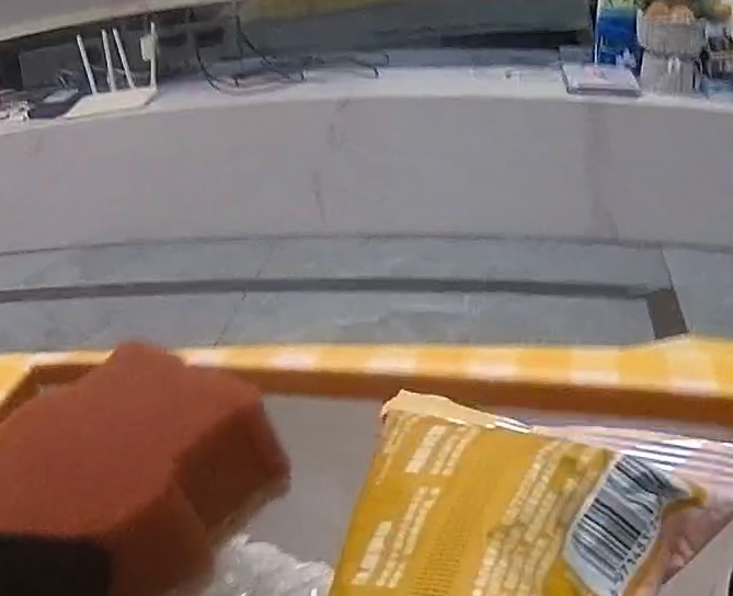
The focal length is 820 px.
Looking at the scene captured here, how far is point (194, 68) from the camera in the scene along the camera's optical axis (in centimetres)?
182.2

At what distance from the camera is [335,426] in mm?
297

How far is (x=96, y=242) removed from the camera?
5.868ft

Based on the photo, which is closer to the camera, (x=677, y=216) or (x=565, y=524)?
(x=565, y=524)

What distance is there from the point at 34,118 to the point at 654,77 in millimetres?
1314

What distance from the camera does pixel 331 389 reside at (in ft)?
0.969

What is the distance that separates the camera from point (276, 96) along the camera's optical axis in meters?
1.604

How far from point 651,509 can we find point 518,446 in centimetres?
2.3

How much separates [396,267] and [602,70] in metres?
0.596

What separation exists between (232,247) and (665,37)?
96.6 centimetres

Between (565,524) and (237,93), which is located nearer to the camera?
(565,524)

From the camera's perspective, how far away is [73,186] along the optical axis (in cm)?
173.1

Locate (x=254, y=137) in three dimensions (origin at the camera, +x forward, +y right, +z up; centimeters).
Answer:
(162.3, -22.4, 32.5)

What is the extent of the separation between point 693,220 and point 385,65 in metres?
0.724

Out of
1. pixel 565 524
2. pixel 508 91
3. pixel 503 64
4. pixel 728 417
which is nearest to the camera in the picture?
pixel 565 524

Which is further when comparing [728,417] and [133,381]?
[728,417]

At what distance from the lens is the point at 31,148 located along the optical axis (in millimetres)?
1702

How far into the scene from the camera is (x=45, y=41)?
184.2cm

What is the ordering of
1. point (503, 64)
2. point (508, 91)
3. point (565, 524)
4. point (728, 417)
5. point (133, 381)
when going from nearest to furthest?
point (565, 524) → point (133, 381) → point (728, 417) → point (508, 91) → point (503, 64)

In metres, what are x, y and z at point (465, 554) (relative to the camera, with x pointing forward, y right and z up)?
(0.115, 0.014, -0.037)

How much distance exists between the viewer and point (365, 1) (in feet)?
5.623

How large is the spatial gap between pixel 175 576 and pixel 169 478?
2.3cm

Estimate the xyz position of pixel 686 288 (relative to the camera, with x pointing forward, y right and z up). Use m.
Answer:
(1.419, 0.573, 0.031)
